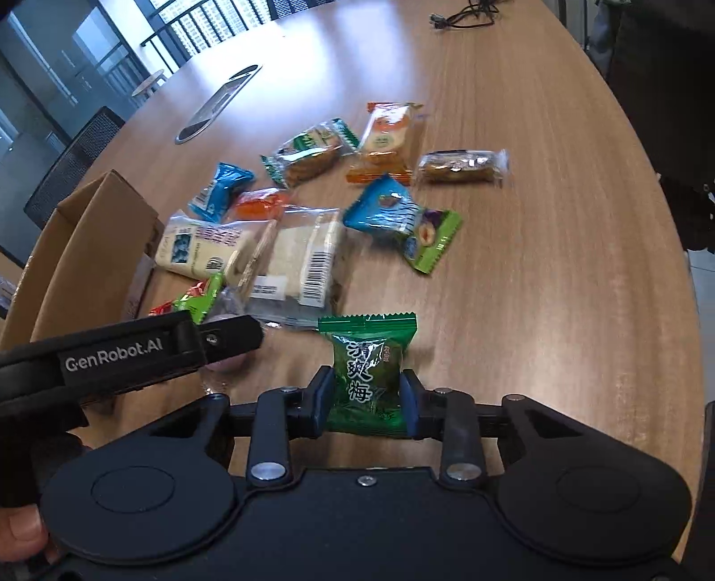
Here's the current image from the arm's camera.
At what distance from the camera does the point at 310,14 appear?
66.2 centimeters.
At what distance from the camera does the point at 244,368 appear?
20.3 centimeters.
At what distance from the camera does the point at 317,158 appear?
25.8 centimeters.
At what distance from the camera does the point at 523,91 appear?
26.2 centimeters.
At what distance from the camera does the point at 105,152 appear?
67.0 centimeters.
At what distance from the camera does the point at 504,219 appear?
20.0 centimeters.
